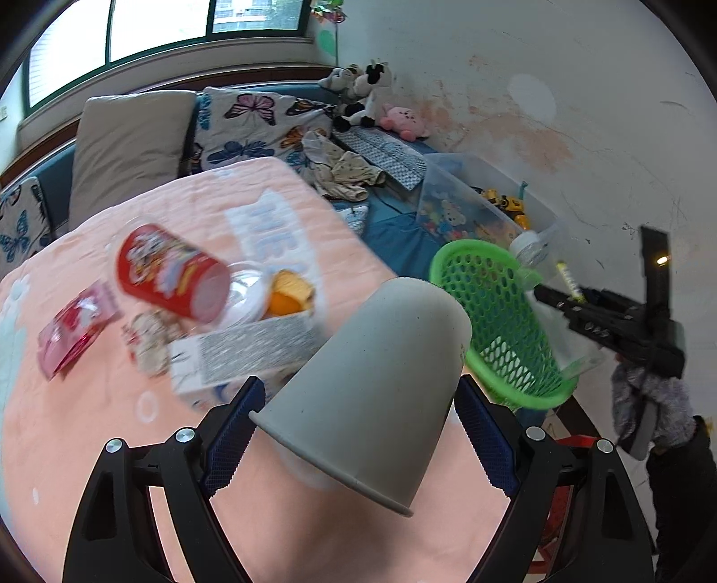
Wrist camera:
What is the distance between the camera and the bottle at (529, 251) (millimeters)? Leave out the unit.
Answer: 253
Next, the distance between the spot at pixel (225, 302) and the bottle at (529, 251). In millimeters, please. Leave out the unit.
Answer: 311
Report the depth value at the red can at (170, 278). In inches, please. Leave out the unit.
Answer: 7.1
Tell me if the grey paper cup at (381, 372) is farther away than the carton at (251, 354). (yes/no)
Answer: No.
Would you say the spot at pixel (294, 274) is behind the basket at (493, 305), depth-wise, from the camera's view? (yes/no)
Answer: No.
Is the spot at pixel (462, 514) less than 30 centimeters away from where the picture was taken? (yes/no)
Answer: Yes.
